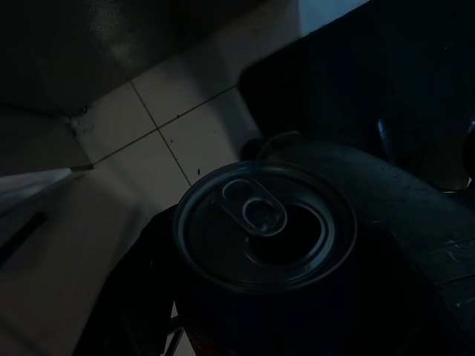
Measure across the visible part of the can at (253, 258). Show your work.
True size ~ 4.2 cm
Opposite edges: (179, 258), (351, 258)
Size in the image = 351 - 179 = 172 px
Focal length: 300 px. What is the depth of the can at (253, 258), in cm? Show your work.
Depth = focal length * true size / size in the image = 300 * 4.2 / 172 = 7.3 cm
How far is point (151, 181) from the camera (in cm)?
56.5
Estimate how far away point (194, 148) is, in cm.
55.3
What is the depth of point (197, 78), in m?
0.529
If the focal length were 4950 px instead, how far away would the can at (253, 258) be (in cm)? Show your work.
Depth = focal length * true size / size in the image = 4950 * 4.2 / 172 = 120.9 cm
